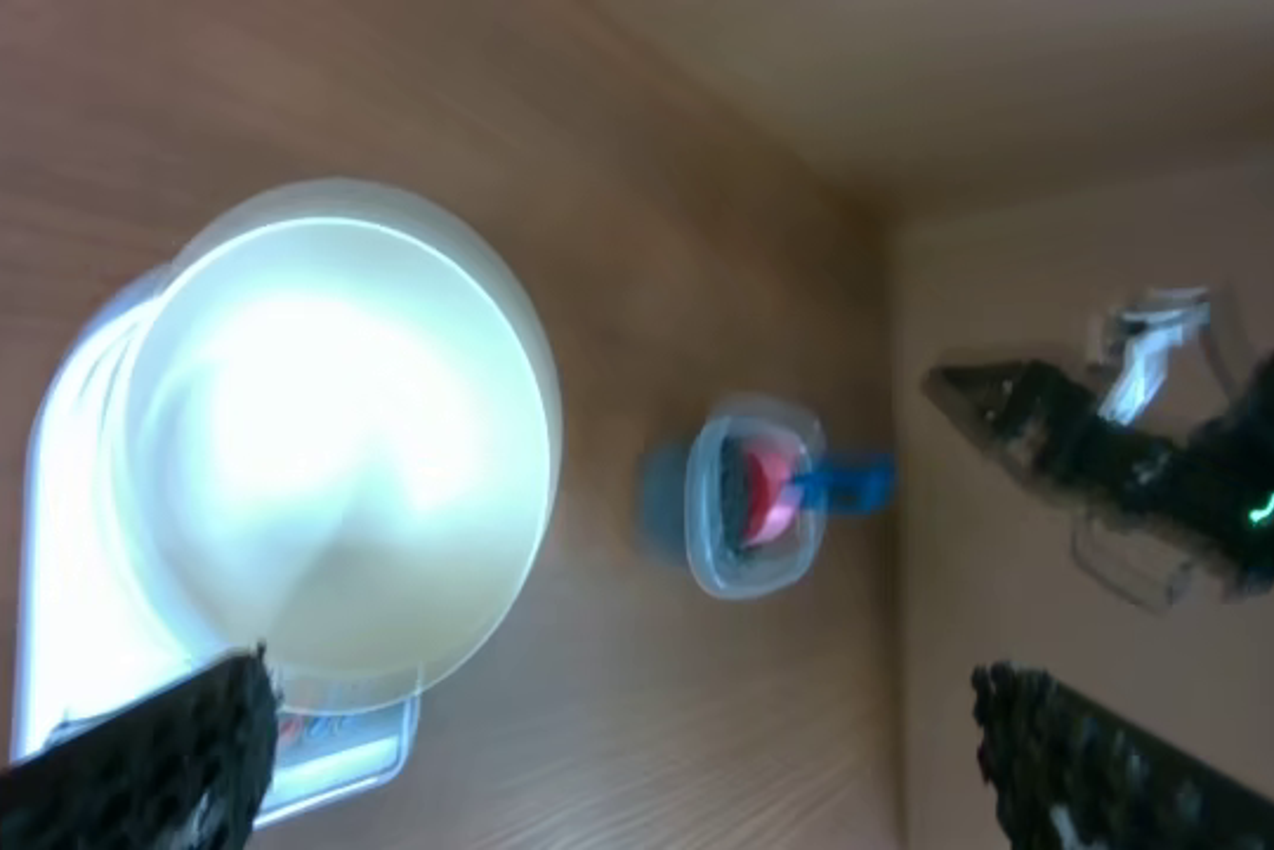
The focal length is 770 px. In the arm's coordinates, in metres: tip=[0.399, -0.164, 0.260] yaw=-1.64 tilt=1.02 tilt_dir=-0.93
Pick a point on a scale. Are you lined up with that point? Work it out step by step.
Scale: at (95, 652)
Where the gripper would land if it went straight down: (56, 585)
Gap right in the picture ≈ 0.014 m
Gap up in the picture ≈ -0.023 m
Picture right, in the arm's axes = (cos(yaw), sin(yaw)) = (cos(-1.64), sin(-1.64)) = (-0.069, -0.998)
Picture up, in the arm's axes = (-sin(yaw), cos(yaw)) = (0.998, -0.069)
Move = gap right × picture right + gap up × picture up = 0.014 × (-0.069, -0.998) + (-0.023) × (0.998, -0.069) = (-0.024, -0.012) m
Goal = tip + move = (0.399, -0.164) + (-0.024, -0.012) = (0.375, -0.176) m
Distance to move = √((-0.024)² + (-0.012)²) = 0.027 m
Lined up (within 0.02 m)? 0.027 ≥ 0.02, so no
